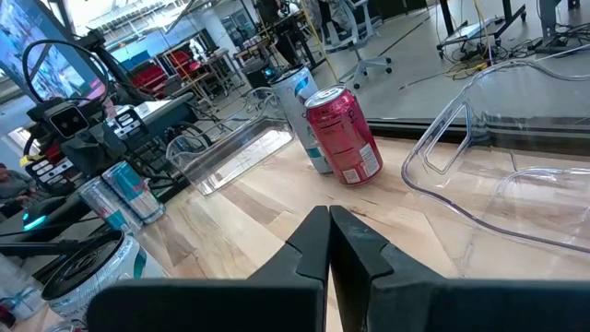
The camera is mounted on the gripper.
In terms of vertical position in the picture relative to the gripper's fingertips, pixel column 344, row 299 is further down.
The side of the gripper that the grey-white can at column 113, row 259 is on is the left.
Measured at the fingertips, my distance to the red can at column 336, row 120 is 251 mm.
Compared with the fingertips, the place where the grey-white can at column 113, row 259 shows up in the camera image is lower.
